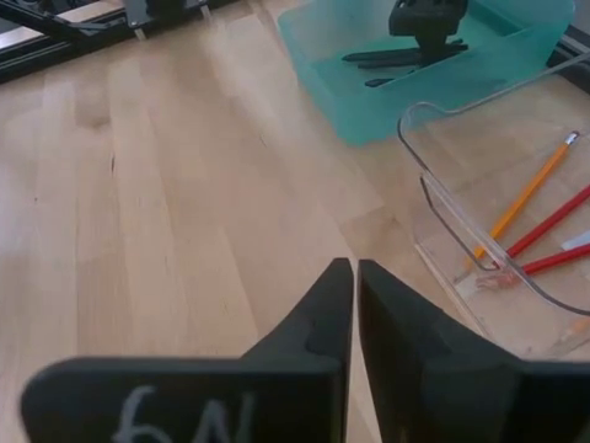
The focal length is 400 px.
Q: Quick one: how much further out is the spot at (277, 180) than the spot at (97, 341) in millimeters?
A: Depth difference is 64 mm.
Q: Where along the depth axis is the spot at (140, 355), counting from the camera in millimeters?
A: The depth is 305 mm.
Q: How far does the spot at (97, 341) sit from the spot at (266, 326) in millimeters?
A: Close to 135 mm.
